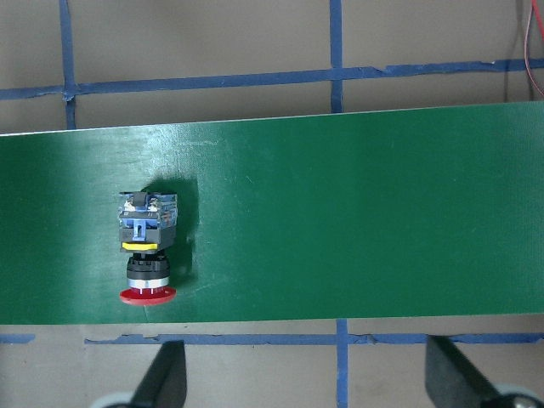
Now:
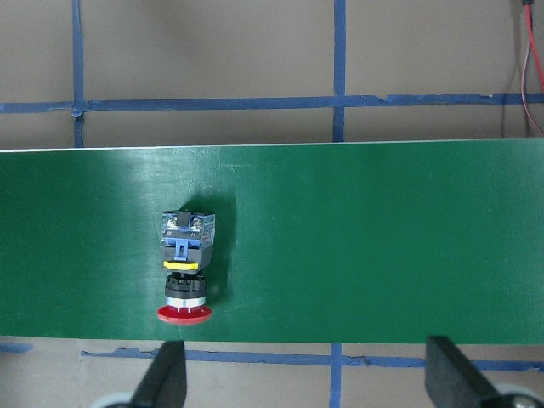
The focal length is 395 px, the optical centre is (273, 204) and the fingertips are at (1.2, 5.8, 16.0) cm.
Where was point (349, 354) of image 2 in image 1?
[355, 333]
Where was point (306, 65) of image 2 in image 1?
[301, 37]
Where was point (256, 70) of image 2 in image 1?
[249, 45]
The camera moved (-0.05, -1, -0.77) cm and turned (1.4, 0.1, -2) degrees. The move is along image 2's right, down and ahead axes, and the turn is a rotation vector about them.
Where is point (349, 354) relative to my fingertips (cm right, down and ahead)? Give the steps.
In image 1: (355, 333)
Lens distortion: small
Corrected for the turn = (355, 333) rotated by (-1.4, -0.1, 2) degrees = (350, 347)
Shift in y = 347 - 354 = -7 px, too small to triangulate
Depth ≈ 37.1 cm
Right of the camera = (x - centre x) × depth / focal length = (349 - 273) × 37.1 / 395 = 7.1 cm
Down from the camera = (y - centre y) × depth / focal length = (354 - 204) × 37.1 / 395 = 14.1 cm
From the fingertips = (right, down, depth) - fingertips = (7.1, 14.1, 37.1) - (1.2, 5.8, 16.0) = (5.9, 8.3, 21.1) cm
Between the fingers? no
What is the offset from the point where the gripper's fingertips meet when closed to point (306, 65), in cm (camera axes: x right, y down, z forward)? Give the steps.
In image 1: (301, 37)
Lens distortion: small, but the shift is too small to rely on once the turn is undone
Depth ≈ 35.3 cm
Right of the camera = (x - centre x) × depth / focal length = (306 - 273) × 35.3 / 395 = 2.9 cm
Down from the camera = (y - centre y) × depth / focal length = (65 - 204) × 35.3 / 395 = -12.4 cm
From the fingertips = (right, down, depth) - fingertips = (2.9, -12.4, 35.3) - (1.2, 5.8, 16.0) = (1.7, -18.2, 19.3) cm
Between the fingers? no
